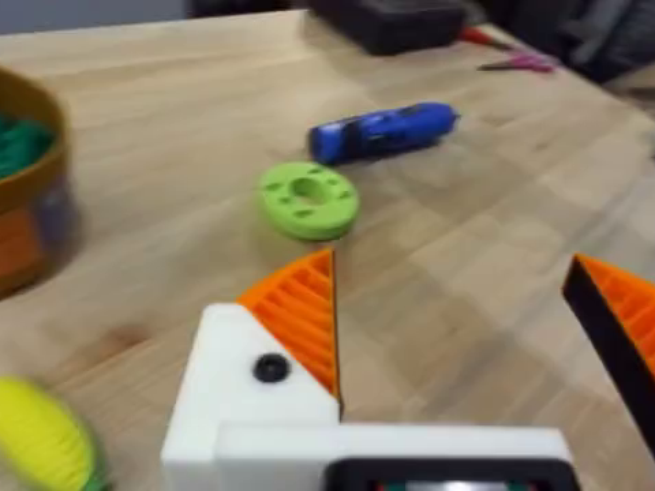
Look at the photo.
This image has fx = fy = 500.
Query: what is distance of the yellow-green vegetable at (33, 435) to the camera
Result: 24.2 centimeters
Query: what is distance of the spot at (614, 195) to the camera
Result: 62.2 centimeters
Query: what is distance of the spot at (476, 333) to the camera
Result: 40.3 centimeters
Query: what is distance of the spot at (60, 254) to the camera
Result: 34.8 centimeters
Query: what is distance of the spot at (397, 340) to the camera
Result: 37.7 centimeters
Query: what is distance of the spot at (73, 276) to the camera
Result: 34.5 centimeters
